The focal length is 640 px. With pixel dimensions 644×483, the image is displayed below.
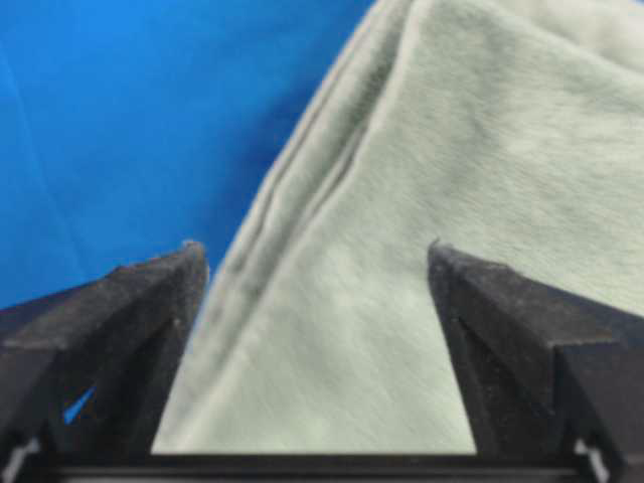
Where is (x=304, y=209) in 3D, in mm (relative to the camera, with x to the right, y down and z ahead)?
(-2, -10, 235)

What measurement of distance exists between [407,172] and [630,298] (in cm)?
8.0

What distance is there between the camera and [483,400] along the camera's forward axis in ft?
0.42

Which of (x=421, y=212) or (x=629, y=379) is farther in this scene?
(x=421, y=212)

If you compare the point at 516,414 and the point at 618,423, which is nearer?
the point at 618,423

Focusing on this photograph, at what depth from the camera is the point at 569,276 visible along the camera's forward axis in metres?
0.20

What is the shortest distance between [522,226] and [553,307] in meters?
0.10

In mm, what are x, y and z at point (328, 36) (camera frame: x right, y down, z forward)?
(7, -74, 235)

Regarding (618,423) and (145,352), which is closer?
(618,423)

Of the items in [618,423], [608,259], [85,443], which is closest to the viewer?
[618,423]

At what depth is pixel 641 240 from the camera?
194mm

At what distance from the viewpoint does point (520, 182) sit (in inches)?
8.19

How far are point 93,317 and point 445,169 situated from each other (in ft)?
0.46

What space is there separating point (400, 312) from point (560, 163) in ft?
0.24

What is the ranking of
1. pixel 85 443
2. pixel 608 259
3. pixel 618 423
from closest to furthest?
pixel 618 423, pixel 85 443, pixel 608 259

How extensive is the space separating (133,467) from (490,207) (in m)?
0.15

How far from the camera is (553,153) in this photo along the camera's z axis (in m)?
0.20

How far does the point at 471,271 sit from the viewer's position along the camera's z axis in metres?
0.14

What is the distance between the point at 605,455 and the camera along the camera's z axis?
0.09m

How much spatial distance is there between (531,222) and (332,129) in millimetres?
76

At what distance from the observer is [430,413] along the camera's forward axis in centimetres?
22.1

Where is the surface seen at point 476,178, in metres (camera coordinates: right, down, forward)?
(0.055, -0.019, 0.212)

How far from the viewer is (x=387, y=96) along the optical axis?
0.22m
